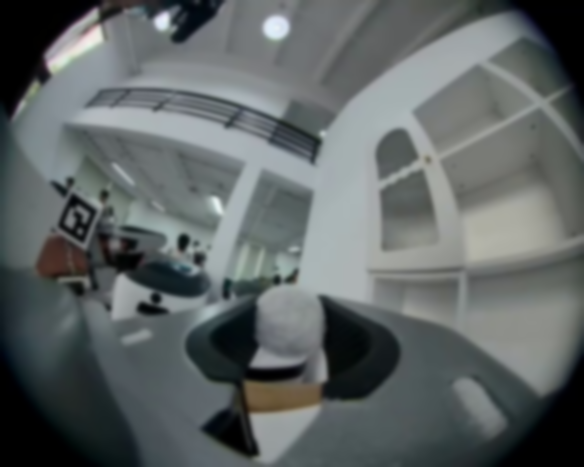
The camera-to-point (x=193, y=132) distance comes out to 1.333 meters.
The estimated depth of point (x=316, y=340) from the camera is 0.083 meters.
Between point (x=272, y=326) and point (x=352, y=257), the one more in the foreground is point (x=272, y=326).
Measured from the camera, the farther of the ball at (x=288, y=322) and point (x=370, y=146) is point (x=370, y=146).
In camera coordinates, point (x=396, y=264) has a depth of 0.329 meters.
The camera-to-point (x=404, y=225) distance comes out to 0.345 meters.
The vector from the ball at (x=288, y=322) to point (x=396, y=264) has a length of 0.386 meters.
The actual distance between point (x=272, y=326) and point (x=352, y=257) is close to 0.825 meters.
